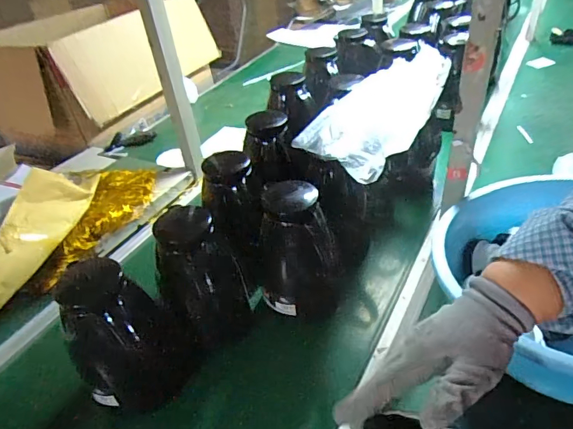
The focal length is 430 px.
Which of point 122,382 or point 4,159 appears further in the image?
point 4,159

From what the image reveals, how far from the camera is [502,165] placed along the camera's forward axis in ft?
3.494

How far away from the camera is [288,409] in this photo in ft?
2.146

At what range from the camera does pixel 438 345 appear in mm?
347

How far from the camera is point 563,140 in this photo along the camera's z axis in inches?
43.16

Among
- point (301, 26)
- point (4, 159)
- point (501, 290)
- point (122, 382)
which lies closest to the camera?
point (501, 290)

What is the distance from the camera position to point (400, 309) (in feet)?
2.197

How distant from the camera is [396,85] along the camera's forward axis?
2.649 feet

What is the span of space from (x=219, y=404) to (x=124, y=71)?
3.009 feet

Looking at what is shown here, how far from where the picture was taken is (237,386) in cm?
65.4

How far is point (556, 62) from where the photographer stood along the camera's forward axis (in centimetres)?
140.3

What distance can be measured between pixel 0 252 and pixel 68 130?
1.841 ft

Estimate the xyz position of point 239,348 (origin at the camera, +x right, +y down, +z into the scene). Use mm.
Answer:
(-73, 209, 668)

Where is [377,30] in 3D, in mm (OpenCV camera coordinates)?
(253, -515, 1201)

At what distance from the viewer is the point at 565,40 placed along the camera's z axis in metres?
1.554

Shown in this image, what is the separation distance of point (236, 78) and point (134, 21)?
1.399 ft

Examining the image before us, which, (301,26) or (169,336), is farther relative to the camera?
(301,26)

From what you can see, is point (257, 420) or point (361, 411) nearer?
point (361, 411)

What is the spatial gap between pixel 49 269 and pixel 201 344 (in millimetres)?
327

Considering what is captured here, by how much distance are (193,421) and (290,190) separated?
1.185 ft

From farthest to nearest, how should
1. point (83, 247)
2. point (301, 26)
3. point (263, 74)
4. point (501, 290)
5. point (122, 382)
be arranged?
point (301, 26) → point (263, 74) → point (83, 247) → point (122, 382) → point (501, 290)

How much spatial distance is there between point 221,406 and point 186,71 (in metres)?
1.321

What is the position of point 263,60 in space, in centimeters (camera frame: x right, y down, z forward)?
(-8.5, -57.3, 159.7)
